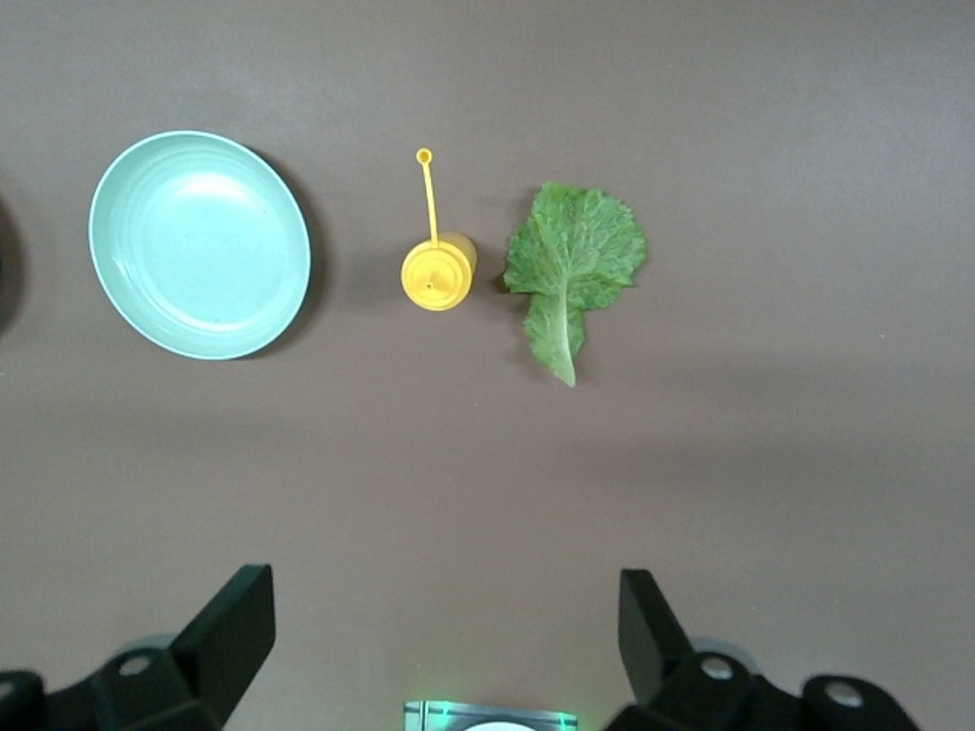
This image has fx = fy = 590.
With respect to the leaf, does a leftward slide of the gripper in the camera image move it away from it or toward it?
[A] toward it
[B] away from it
[B]

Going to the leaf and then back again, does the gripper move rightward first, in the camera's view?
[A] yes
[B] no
[A]

